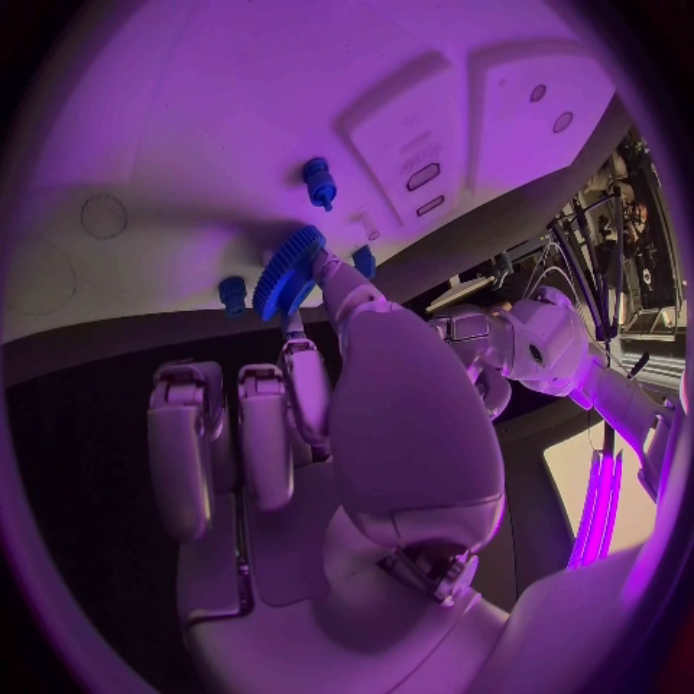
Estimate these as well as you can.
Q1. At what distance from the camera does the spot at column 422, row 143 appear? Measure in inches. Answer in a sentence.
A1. The z-distance from the camera to the spot at column 422, row 143 is 2.9 inches.

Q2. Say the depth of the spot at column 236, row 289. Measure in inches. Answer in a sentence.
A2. The estimated depth of the spot at column 236, row 289 from the camera is 5.2 inches.

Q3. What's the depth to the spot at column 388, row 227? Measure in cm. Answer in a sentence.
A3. The z-distance from the camera to the spot at column 388, row 227 is 15.5 centimetres.

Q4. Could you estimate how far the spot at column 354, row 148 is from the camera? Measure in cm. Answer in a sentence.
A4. The spot at column 354, row 148 is at a depth of 7.0 centimetres.

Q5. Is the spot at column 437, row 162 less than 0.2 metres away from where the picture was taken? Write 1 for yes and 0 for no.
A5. 1

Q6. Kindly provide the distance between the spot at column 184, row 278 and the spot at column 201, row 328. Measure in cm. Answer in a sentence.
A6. From the spot at column 184, row 278 to the spot at column 201, row 328 it is 11.8 centimetres.

